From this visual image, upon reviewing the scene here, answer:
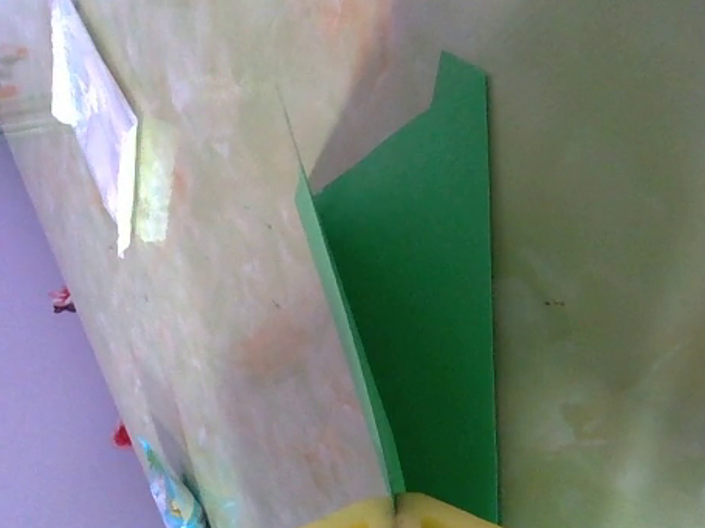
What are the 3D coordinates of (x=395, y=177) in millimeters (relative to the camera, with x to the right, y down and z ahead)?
(10, -19, 137)

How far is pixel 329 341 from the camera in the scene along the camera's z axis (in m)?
0.192

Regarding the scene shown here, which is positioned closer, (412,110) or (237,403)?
(412,110)

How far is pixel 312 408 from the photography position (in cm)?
21.8

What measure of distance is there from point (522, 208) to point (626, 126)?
1.02 inches

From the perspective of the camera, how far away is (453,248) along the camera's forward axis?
0.127m

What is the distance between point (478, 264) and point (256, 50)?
95 millimetres

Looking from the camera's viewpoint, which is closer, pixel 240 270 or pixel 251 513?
pixel 240 270

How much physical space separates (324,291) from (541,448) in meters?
0.079

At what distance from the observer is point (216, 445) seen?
0.348 m

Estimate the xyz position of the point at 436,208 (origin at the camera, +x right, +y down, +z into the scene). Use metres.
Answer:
(0.018, -0.012, 0.128)

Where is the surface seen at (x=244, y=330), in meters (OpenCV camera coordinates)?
(-0.045, 0.028, 0.252)

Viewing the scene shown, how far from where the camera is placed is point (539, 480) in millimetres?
129

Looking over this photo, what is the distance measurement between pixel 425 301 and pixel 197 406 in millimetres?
252

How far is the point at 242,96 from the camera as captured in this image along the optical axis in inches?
7.48

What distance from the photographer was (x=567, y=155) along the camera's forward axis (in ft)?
0.328

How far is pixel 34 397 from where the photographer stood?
26.52 inches

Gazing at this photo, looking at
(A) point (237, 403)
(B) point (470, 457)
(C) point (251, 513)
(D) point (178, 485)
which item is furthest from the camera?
(D) point (178, 485)

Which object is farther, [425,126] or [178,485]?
[178,485]

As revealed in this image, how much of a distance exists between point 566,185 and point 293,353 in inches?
5.37

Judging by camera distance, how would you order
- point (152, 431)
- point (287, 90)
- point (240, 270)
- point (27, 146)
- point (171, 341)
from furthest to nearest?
point (27, 146) → point (152, 431) → point (171, 341) → point (240, 270) → point (287, 90)

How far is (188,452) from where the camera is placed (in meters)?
0.415

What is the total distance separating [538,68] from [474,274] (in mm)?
43
